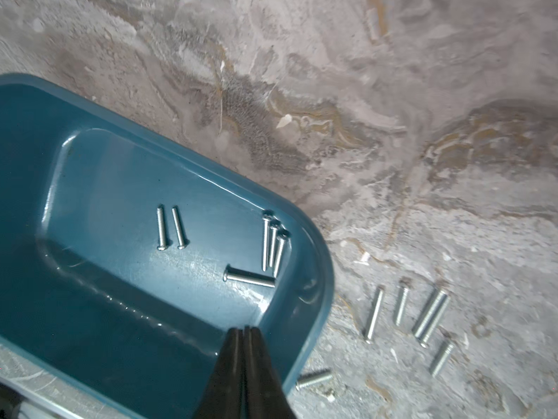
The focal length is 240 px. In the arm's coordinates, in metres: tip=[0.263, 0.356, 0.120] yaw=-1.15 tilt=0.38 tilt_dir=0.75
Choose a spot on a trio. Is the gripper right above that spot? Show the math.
Trio: pixel (272, 245)
Where the gripper would land: (264, 257)
Gap right in the image: about 0.007 m
Gap up in the image: about 0.010 m
Image right, in the arm's axes = (cos(yaw), sin(yaw)) = (cos(-1.15), sin(-1.15)) = (0.408, -0.913)
Image up, in the arm's axes = (-sin(yaw), cos(yaw)) = (0.913, 0.408)
Move = gap right * image right + gap up * image up = 0.007 * (0.408, -0.913) + 0.010 * (0.913, 0.408) = (0.012, -0.002) m
Target = tip + move = (0.263, 0.356) + (0.012, -0.002) = (0.275, 0.354) m
Distance to move = sqrt(0.012^2 + (-0.002)^2) = 0.012 m
Lined up (within 0.02 m)? 0.012 < 0.02, so yes
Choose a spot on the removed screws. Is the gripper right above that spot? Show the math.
Removed screws: pixel (429, 318)
Where the gripper would land: (264, 257)
Gap right in the image: about 0.130 m
Gap up in the image: about -0.040 m
Image right, in the arm's axes = (cos(yaw), sin(yaw)) = (cos(-1.15), sin(-1.15)) = (0.408, -0.913)
Image up, in the arm's axes = (-sin(yaw), cos(yaw)) = (0.913, 0.408)
Move = gap right * image right + gap up * image up = 0.130 * (0.408, -0.913) + (-0.040) * (0.913, 0.408) = (0.017, -0.135) m
Target = tip + move = (0.263, 0.356) + (0.017, -0.135) = (0.280, 0.221) m
Distance to move = sqrt(0.017^2 + (-0.135)^2) = 0.136 m
Lined up (within 0.02 m)? 0.136 >= 0.02, so no
